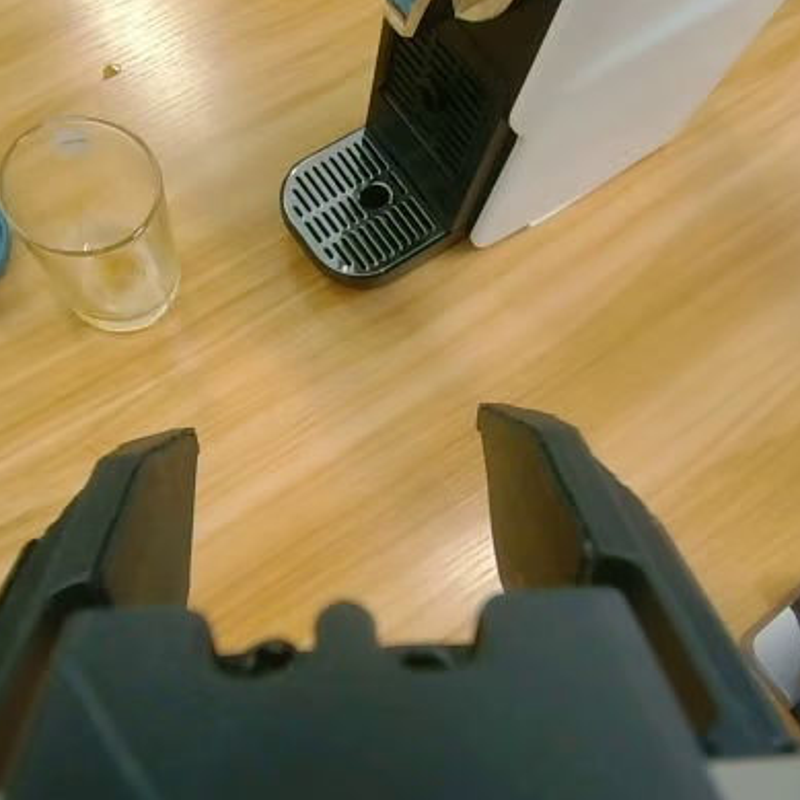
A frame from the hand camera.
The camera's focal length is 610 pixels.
Turning the photo upside down by flipping it top to bottom, on which side would the white coffee machine seen at (539, 68) appear, left or right?
Answer:
Right
Assuming grippers parked at each side edge of the image and the closer one picks things up, will the left gripper pick up the white coffee machine seen at (539, 68)?
Answer:
No
